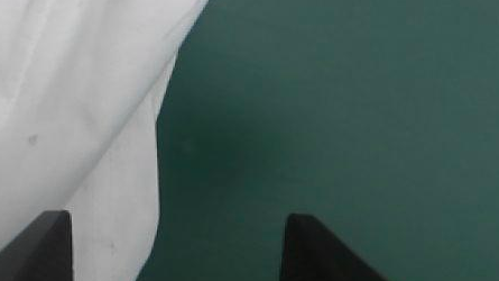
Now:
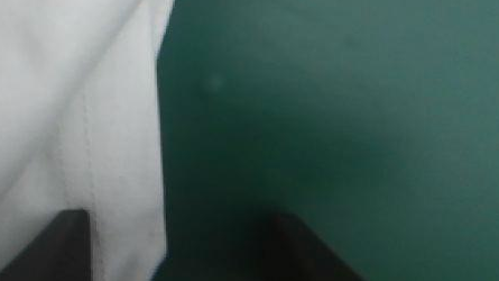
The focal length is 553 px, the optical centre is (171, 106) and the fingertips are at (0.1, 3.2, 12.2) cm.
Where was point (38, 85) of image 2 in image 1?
[90, 140]
